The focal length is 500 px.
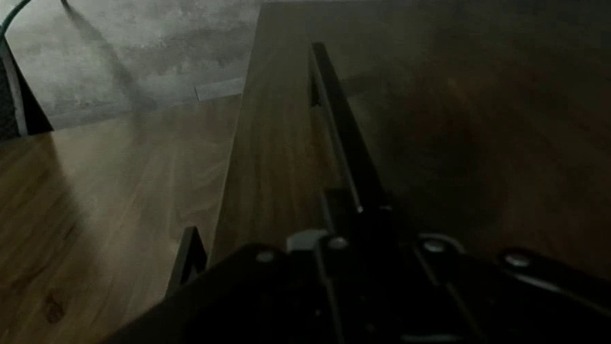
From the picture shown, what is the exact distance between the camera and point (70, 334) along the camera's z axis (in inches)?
13.86

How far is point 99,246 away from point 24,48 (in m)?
0.580

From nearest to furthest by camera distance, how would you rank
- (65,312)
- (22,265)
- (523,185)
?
(523,185) → (65,312) → (22,265)

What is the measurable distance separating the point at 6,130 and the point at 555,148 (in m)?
0.926

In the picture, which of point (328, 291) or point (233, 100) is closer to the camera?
point (328, 291)

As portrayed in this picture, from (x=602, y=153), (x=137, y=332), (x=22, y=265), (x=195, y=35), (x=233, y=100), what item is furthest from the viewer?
(x=195, y=35)

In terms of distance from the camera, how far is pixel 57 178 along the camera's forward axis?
2.064 feet

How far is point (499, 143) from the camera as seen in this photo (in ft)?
0.945

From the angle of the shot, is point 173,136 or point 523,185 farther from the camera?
point 173,136

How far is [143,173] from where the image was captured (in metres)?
0.591

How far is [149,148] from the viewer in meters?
0.670

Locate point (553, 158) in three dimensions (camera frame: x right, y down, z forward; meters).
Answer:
(0.128, -0.007, 0.273)

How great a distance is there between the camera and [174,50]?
34.28 inches

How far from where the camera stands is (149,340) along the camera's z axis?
0.293 feet

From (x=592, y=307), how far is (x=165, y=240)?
38.7 centimetres

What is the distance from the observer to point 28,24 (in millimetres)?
837

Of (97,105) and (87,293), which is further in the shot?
(97,105)

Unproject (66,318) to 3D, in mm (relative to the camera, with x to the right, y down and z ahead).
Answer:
(-182, 112, 369)

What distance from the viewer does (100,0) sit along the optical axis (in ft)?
2.706

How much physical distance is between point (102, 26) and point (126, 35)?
0.044 m

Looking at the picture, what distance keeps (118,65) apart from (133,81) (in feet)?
0.123

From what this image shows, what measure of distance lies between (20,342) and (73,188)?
0.885 ft

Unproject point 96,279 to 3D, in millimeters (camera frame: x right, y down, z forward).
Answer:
(-176, 90, 409)
